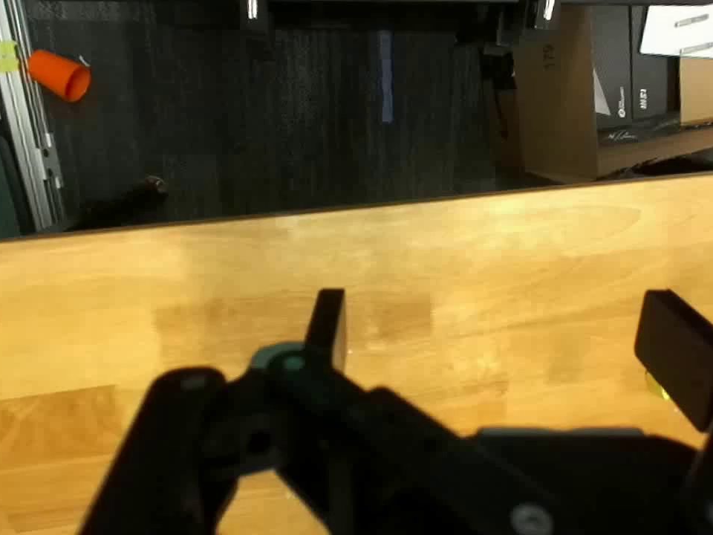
Find the distance between the surface at <579, 116> and the camera. (in mm) A rough figure will do. Reply in plain English.
Answer: 914 mm, roughly.
Check if the surface at <179, 70> is closer to camera than the surface at <3, 359>. Yes or no?
Answer: no
Quick one: depth of the surface at <166, 211> in mm? A rough figure will do. Reply in plain English.
Answer: Its depth is about 1305 mm.
